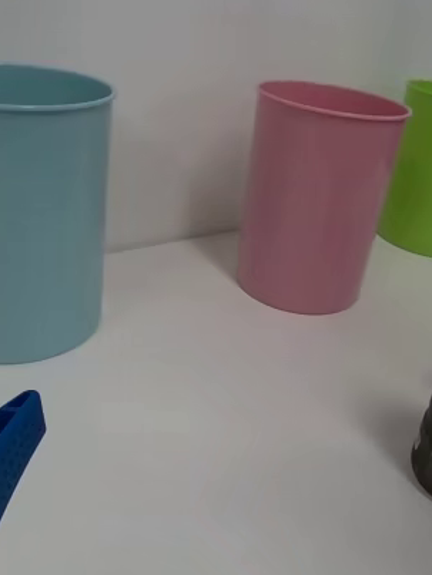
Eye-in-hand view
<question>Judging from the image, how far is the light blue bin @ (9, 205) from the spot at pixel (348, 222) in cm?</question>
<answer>29.3</answer>
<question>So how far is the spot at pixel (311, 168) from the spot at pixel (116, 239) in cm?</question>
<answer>25.1</answer>
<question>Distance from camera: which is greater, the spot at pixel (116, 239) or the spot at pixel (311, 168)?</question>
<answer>spot at pixel (116, 239)</answer>
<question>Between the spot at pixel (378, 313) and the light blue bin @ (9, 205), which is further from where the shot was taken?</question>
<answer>spot at pixel (378, 313)</answer>
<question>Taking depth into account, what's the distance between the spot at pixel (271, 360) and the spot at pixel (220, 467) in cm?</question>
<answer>12.8</answer>
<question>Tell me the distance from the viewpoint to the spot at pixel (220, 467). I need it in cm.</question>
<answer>39.2</answer>
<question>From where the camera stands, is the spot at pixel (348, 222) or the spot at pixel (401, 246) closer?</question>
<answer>spot at pixel (348, 222)</answer>
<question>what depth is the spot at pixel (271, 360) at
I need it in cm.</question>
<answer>49.6</answer>
